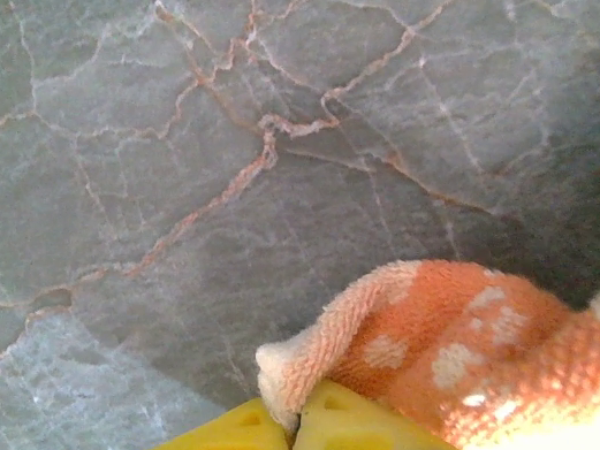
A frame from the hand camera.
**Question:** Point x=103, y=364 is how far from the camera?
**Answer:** Roughly 3.8 inches from the viewpoint.

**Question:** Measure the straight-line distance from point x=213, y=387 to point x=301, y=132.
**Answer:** I get 2.2 inches.

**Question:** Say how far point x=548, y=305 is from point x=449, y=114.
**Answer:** It comes to 1.5 inches.

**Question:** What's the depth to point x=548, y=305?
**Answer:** About 3.3 inches from the camera.

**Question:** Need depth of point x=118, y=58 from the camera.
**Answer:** About 3.3 inches from the camera.

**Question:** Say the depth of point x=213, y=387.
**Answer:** Roughly 3.8 inches.

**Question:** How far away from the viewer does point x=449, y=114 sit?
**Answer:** Around 3.3 inches.

